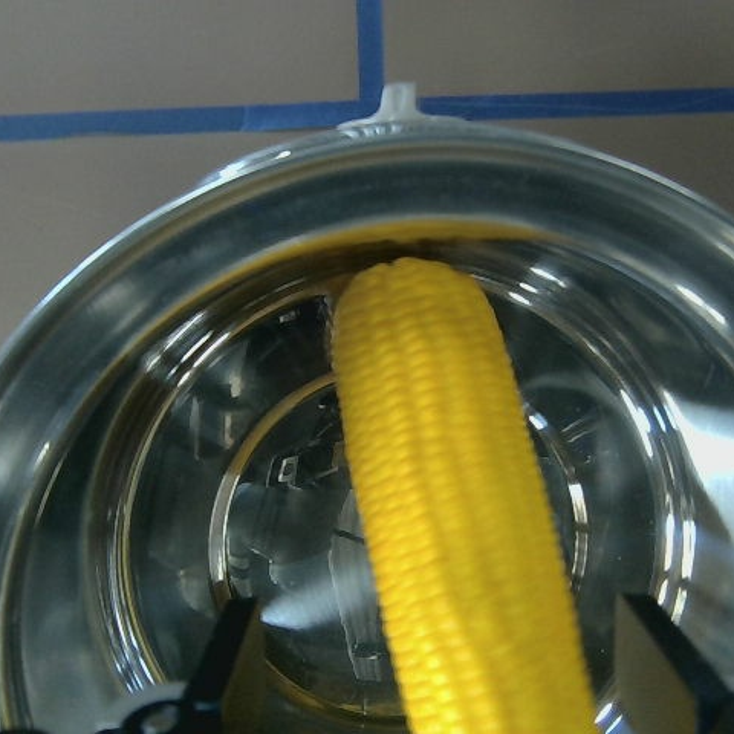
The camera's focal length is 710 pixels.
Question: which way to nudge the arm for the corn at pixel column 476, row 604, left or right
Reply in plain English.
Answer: To reach the corn at pixel column 476, row 604, the hand has to go right.

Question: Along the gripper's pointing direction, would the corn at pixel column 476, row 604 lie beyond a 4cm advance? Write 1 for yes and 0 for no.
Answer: 0

